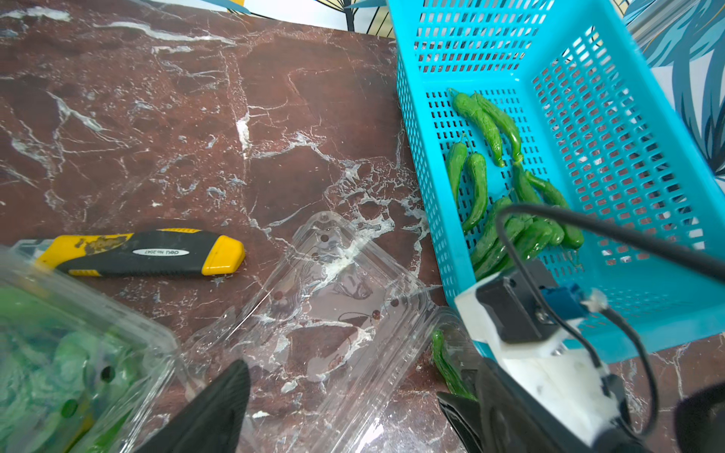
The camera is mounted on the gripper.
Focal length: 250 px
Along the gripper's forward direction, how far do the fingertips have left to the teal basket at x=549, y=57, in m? around 0.334m
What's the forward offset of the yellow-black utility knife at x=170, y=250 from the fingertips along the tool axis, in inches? around 4.2in
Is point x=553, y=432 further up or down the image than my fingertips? down
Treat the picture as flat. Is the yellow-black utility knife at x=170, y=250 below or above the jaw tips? above
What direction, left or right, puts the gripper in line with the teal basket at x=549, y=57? right
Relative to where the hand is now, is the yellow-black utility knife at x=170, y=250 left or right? left
